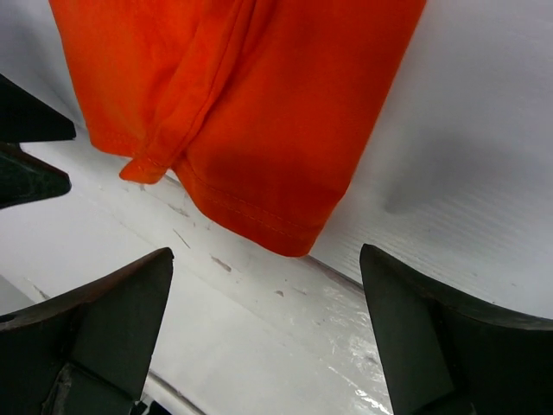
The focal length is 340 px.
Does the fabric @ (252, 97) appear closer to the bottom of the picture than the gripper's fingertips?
no

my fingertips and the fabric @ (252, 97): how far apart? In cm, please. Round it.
7

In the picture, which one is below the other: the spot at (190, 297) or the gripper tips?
the spot at (190, 297)

